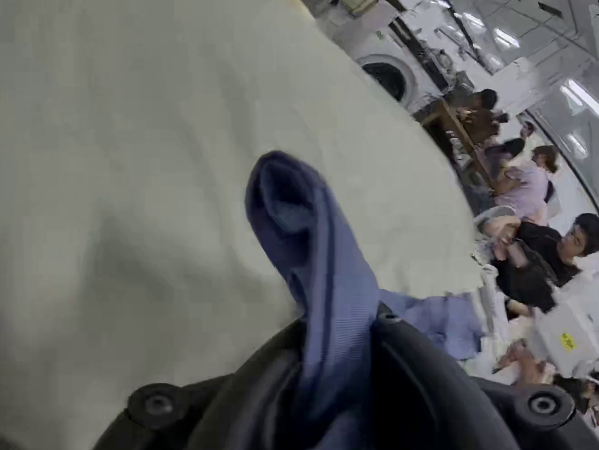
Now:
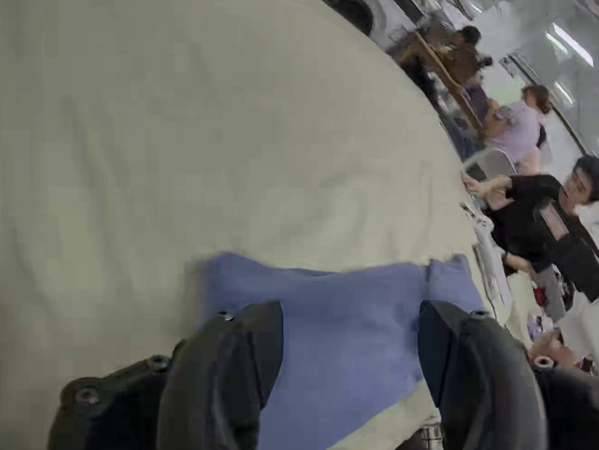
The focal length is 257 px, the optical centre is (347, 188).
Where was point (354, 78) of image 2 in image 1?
[394, 151]
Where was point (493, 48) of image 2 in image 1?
[511, 103]
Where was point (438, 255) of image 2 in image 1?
[452, 291]
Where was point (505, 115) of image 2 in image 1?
[516, 175]
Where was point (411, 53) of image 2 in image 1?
[435, 116]
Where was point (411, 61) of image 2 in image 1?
[434, 122]
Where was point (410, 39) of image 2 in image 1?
[436, 105]
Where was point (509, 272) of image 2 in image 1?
[511, 315]
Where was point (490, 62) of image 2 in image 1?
[506, 118]
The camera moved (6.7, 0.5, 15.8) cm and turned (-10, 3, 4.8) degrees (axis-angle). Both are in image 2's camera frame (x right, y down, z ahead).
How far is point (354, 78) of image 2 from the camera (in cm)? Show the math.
In image 1: (394, 151)
Lens distortion: too large to triangulate
Depth ≈ 54.1 cm
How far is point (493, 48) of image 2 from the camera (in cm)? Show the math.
In image 1: (511, 103)
Lens distortion: too large to triangulate
Depth ≈ 538.7 cm
